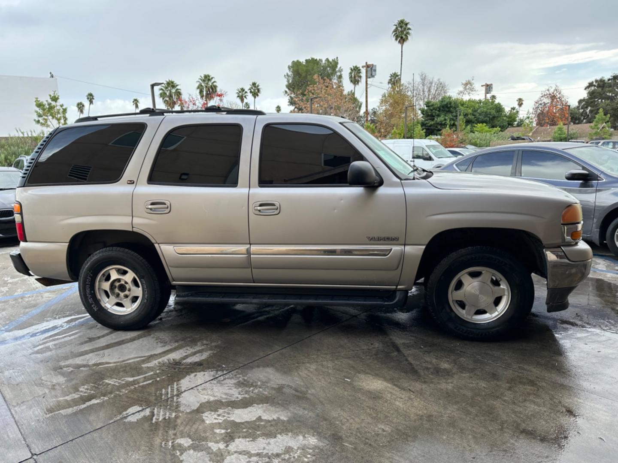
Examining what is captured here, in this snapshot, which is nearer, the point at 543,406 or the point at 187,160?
the point at 543,406

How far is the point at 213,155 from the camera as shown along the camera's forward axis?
4.12 metres

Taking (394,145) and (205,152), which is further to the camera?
(394,145)

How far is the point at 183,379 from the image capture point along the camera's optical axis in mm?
3475

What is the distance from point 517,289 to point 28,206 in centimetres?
451

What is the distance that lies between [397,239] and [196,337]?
6.78 ft

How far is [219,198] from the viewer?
3996 millimetres

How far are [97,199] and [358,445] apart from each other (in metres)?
3.12

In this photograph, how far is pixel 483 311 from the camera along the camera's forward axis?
3.99 meters

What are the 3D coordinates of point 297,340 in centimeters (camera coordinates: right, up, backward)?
(-10, -99, -412)

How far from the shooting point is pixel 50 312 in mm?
5141

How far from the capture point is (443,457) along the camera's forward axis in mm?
2520

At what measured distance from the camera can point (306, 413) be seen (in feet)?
9.79

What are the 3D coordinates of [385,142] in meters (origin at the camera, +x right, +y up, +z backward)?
(2.64, 3.09, -15.70)

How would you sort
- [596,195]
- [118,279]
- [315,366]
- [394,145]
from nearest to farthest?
[315,366], [118,279], [596,195], [394,145]

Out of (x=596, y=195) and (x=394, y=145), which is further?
(x=394, y=145)

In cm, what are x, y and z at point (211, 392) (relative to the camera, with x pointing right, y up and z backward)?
(-70, -116, -326)

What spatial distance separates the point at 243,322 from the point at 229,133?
1877 millimetres

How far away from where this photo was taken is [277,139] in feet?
13.3

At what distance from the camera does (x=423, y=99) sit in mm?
54500

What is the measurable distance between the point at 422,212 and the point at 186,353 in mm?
2336

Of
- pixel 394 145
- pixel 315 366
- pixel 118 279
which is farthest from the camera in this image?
pixel 394 145

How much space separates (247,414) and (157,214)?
2.00 meters
